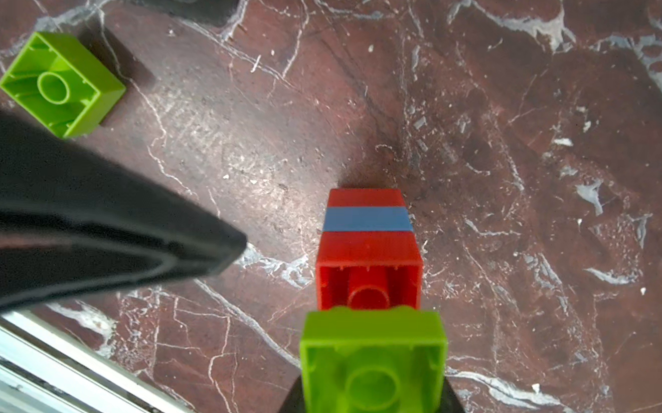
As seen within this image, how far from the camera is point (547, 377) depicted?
242 mm

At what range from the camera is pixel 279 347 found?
0.805 feet

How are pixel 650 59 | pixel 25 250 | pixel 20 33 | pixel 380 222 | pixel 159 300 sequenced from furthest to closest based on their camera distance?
1. pixel 159 300
2. pixel 20 33
3. pixel 650 59
4. pixel 380 222
5. pixel 25 250

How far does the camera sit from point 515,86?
16.9cm

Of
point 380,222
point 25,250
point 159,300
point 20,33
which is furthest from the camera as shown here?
point 159,300

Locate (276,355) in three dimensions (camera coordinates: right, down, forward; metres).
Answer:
(-0.037, 0.098, 0.248)

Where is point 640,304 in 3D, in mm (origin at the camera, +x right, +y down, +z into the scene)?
(216, 64, 213)

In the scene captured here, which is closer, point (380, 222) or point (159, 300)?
point (380, 222)

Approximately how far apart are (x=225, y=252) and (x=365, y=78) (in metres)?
0.129

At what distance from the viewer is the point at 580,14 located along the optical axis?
153mm

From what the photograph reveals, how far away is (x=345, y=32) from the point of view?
16.7cm

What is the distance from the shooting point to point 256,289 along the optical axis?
0.228 metres

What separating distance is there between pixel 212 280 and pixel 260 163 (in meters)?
0.082

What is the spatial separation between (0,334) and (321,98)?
0.856 ft

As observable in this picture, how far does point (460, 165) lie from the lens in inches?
7.36

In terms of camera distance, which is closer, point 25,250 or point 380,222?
point 25,250

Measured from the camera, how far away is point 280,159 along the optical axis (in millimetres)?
194

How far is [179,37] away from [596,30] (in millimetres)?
209

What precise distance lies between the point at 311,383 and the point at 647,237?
237mm

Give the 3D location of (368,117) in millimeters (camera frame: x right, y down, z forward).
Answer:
(21, -45, 181)

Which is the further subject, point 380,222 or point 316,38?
point 316,38

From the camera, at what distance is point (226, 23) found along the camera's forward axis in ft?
0.558

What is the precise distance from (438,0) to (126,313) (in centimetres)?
25.8
